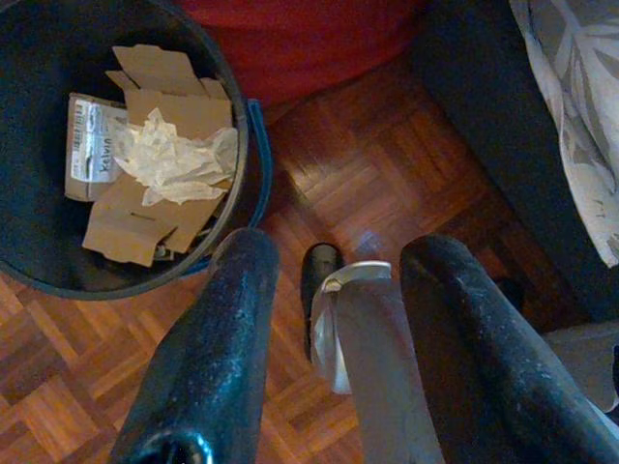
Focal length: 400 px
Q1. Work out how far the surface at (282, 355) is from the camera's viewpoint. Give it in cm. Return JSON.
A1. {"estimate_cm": 63.3}

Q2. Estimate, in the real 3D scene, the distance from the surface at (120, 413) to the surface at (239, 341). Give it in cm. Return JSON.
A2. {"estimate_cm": 71.2}

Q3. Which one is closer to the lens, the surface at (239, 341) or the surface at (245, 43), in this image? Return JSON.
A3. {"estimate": "surface at (239, 341)"}

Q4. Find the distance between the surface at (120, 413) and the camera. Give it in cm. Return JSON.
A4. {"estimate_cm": 64.3}

